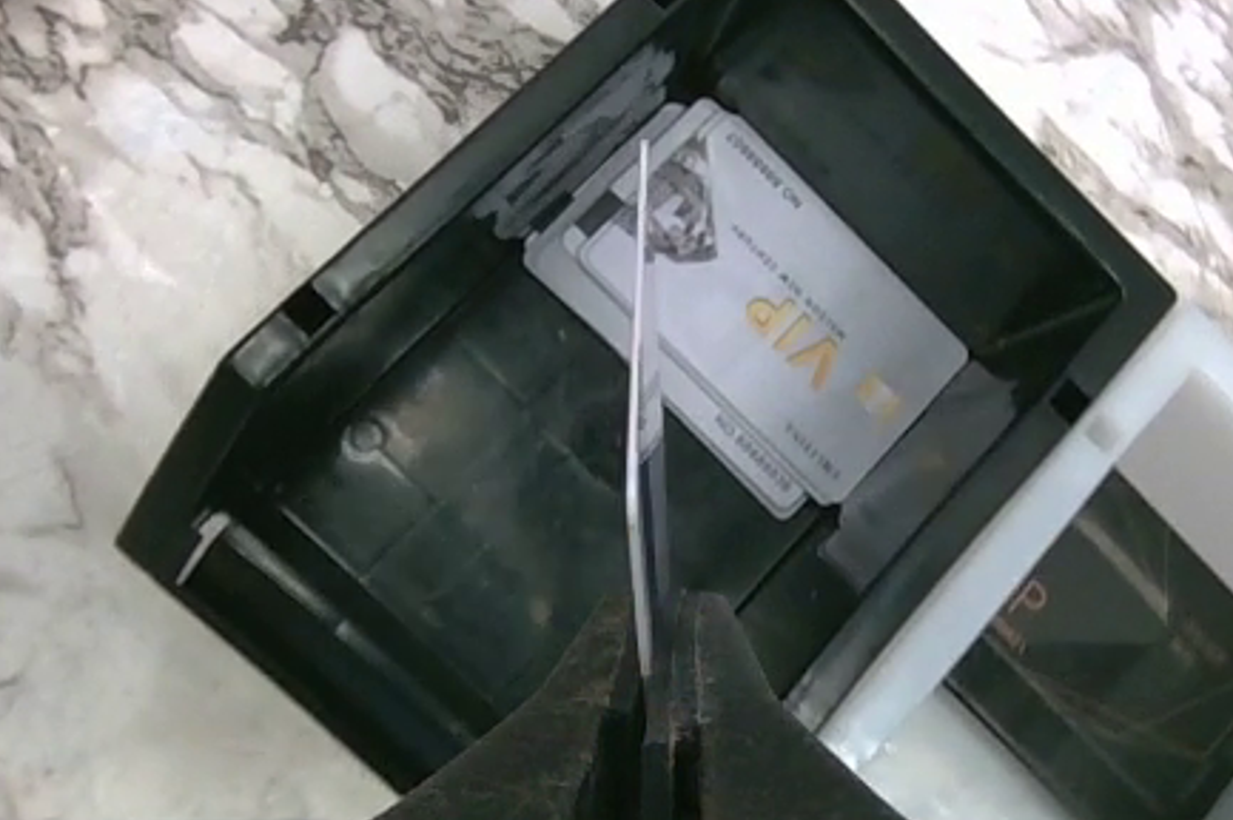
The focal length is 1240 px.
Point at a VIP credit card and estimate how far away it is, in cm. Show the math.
Location: (798, 331)
Opposite edges: (653, 186), (901, 434)
Apparent size = √((901 − 653)² + (434 − 186)²) = 351 px
Actual size ≈ 8.5 cm
Distance from the camera = focal length × actual size ÷ apparent size = 1240 × 8.5 ÷ 351 = 30.0 cm
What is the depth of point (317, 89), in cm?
29.1
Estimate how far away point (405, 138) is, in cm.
29.5
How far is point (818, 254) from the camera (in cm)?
30.5
